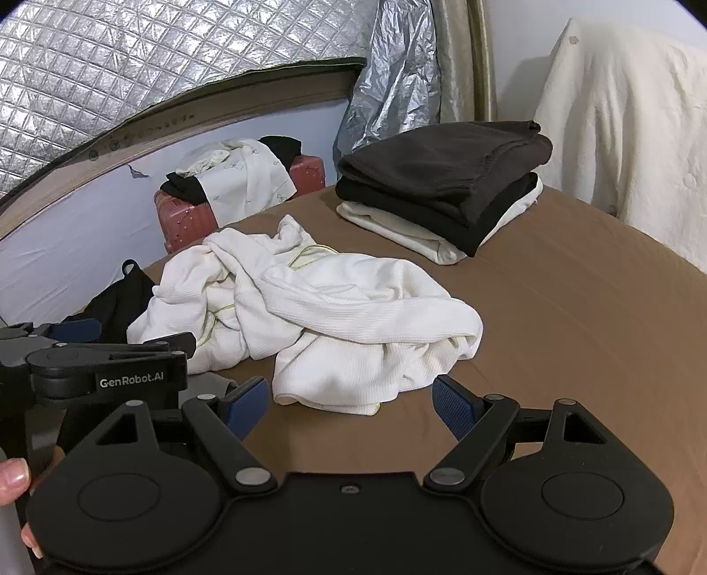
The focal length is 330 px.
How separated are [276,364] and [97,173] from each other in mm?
1103

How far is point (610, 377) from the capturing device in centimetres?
27.0

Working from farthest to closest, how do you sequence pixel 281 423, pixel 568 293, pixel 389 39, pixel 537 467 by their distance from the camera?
pixel 389 39 > pixel 568 293 > pixel 281 423 > pixel 537 467

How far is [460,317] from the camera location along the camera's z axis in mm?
354

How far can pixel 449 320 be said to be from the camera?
0.35m

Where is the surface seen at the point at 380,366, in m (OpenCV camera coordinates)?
(0.039, 0.069, 0.340)

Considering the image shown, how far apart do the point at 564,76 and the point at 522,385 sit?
0.99 metres

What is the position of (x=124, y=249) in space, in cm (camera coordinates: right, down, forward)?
(-85.1, -20.0, 103.7)

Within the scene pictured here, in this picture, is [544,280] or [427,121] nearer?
[544,280]

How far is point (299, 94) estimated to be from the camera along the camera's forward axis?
1.10 metres

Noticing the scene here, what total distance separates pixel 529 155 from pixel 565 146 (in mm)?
530

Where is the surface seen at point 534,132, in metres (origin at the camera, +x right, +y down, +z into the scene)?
(0.374, -0.330, 0.490)

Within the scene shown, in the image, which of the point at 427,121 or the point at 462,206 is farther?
the point at 427,121

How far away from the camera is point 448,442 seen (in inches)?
10.30

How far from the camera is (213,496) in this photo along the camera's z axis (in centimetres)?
4.7

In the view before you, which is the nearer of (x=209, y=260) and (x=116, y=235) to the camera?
(x=209, y=260)

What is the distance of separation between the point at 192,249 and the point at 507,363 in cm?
44.7

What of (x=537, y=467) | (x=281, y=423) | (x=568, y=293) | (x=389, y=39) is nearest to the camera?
(x=537, y=467)

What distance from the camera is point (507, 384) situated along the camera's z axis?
0.30 metres

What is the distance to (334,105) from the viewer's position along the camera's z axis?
1198 mm

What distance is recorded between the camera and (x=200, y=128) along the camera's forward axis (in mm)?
1004

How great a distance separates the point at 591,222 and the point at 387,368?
1.891 ft

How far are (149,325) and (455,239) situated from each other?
1.528ft
